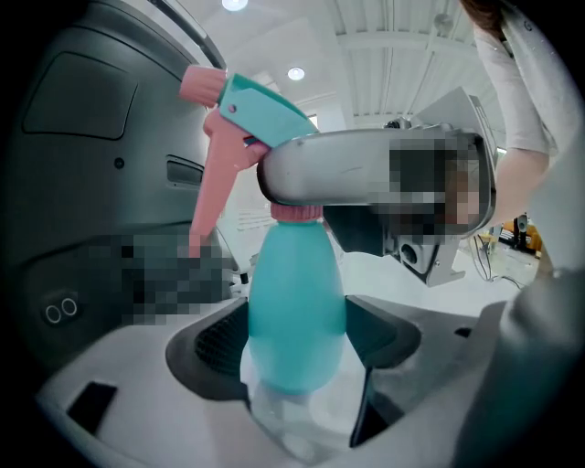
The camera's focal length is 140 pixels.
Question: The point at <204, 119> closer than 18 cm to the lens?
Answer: No.

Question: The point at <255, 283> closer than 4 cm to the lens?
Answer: No.

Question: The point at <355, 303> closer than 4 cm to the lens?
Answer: No.

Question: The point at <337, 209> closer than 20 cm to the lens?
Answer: Yes.

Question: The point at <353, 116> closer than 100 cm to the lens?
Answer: No.

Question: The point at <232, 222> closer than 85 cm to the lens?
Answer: Yes.

